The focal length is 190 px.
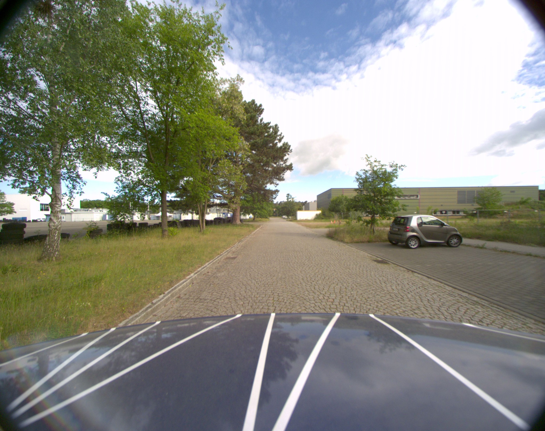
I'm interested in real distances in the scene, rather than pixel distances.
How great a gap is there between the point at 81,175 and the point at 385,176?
560 inches

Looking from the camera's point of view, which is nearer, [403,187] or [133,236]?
[133,236]

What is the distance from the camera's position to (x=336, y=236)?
1355 cm

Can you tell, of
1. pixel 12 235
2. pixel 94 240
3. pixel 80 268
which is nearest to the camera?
pixel 80 268

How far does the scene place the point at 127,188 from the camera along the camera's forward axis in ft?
37.4

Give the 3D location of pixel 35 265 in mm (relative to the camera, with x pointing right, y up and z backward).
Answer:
(-6692, -1347, -5388)

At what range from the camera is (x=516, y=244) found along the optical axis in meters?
9.05

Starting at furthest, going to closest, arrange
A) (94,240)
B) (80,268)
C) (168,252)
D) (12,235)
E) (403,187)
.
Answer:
1. (403,187)
2. (94,240)
3. (12,235)
4. (168,252)
5. (80,268)

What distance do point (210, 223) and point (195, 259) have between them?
75.4 ft

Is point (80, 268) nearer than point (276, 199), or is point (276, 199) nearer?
point (80, 268)

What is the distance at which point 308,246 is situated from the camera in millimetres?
10357

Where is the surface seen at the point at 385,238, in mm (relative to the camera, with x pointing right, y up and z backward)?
(6690, -1238, -11426)

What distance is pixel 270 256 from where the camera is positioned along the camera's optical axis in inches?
315

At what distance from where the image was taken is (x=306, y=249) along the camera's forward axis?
9.48m

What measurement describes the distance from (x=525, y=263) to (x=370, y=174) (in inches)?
317

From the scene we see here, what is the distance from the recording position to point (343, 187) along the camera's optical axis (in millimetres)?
63587

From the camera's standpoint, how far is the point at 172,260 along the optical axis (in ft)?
20.2

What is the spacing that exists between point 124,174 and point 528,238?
68.2 ft

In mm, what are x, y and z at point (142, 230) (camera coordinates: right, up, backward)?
(-8374, -831, -12178)

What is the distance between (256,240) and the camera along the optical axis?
13246mm

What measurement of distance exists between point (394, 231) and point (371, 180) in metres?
4.74

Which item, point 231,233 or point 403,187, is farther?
point 403,187

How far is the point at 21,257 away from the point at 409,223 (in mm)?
14502
